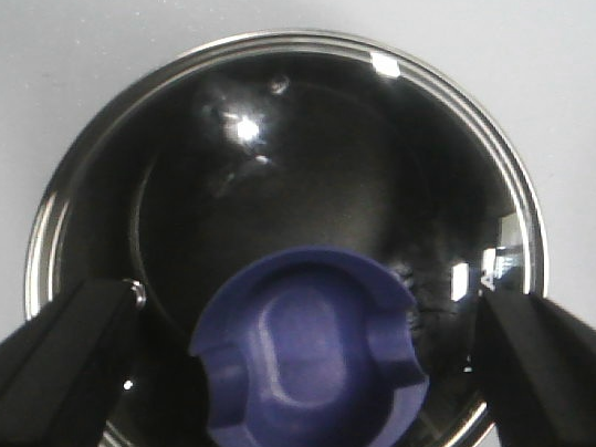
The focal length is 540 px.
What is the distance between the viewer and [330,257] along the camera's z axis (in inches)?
5.04

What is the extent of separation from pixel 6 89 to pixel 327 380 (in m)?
0.198

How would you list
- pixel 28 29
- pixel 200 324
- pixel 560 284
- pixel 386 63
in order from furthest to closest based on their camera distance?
pixel 560 284
pixel 28 29
pixel 386 63
pixel 200 324

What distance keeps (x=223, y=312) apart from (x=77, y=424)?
2.08 inches

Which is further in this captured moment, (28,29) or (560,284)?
(560,284)

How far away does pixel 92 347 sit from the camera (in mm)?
87

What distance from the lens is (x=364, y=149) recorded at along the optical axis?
0.831ft

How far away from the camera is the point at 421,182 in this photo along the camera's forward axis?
256 mm

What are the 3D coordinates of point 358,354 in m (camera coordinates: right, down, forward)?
(0.015, 0.033, 0.137)

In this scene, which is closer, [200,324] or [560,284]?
[200,324]

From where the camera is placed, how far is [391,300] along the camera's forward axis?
0.132 metres

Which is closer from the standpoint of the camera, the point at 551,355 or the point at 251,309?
the point at 551,355

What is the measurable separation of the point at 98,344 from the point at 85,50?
0.624ft

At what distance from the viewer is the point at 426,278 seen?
0.848 ft

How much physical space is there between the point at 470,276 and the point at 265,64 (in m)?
0.121

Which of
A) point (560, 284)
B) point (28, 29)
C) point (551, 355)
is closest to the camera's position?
point (551, 355)

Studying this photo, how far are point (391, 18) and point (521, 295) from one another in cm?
18.4

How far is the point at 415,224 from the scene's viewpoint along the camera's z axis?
0.260 m

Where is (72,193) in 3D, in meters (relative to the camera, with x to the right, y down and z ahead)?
(-0.069, -0.009, 0.169)

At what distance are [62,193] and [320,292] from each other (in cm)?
8.8

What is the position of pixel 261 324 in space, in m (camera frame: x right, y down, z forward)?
(-0.009, 0.025, 0.134)

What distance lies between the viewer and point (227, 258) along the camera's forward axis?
261 mm

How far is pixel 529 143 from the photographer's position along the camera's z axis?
268mm
